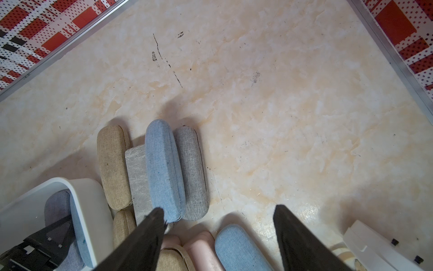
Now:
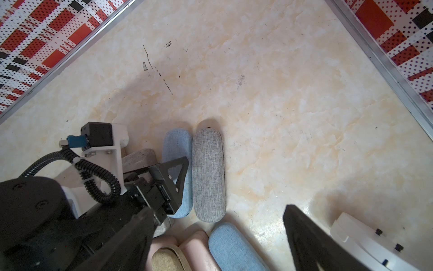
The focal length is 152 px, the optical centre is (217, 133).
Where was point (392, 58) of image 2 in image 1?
[410, 66]
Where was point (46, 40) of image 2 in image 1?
[48, 21]
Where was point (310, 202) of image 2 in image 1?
[322, 208]
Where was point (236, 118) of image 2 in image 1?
[249, 116]
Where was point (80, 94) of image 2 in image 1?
[82, 81]
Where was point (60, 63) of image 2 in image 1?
[62, 47]
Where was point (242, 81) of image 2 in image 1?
[257, 78]
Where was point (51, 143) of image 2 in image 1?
[48, 131]
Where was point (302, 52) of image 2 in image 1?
[321, 53]
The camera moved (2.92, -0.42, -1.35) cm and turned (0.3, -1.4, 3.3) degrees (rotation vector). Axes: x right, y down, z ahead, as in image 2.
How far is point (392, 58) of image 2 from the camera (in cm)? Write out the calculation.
In image 1: (410, 66)
Lens distortion: small, but non-square pixels can throw off triangulation
Depth by eye ≈ 27.3 cm
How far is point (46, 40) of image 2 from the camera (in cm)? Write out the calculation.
In image 1: (48, 21)
Lens distortion: small, but non-square pixels can throw off triangulation
Depth by eye ≈ 40.8 cm
